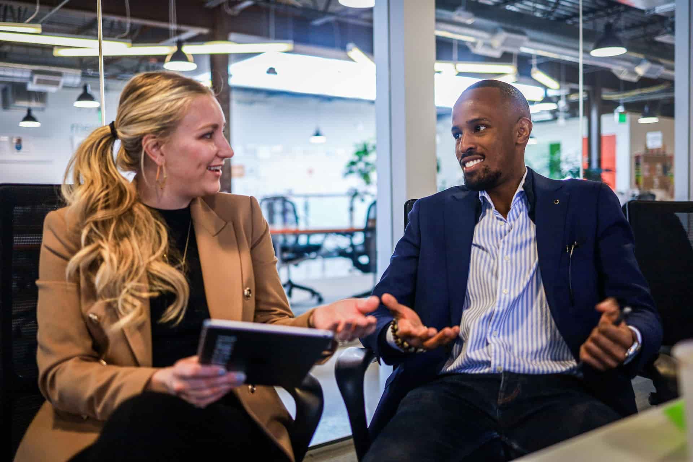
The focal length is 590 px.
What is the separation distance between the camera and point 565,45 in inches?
191

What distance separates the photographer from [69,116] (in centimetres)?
302

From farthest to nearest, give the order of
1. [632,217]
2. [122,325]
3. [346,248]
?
1. [346,248]
2. [632,217]
3. [122,325]

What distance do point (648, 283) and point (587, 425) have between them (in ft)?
2.72

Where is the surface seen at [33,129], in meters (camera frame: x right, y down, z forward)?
(-1.66, -0.54, 3.12)

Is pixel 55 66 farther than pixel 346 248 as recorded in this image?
No

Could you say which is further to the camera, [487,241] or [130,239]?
[487,241]

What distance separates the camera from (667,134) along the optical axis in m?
4.11

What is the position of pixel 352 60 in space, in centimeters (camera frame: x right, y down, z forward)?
(9, -272, 935)

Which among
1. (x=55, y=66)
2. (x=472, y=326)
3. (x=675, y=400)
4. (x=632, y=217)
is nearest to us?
(x=675, y=400)

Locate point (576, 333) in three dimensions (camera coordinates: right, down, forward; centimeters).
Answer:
(60, 27, 154)

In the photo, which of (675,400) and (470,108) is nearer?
(675,400)

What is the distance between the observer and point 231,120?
40.9ft

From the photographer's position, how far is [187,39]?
7.61m

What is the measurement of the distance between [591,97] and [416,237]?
158 inches

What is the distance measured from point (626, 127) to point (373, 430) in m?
5.07

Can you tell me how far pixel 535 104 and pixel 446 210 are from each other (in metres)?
2.50

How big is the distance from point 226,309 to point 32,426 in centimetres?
49

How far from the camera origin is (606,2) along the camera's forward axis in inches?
193

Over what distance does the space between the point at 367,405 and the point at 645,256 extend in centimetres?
163

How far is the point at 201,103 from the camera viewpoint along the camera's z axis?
1467 mm

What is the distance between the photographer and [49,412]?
1.31 metres

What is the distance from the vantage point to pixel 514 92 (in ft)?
5.97
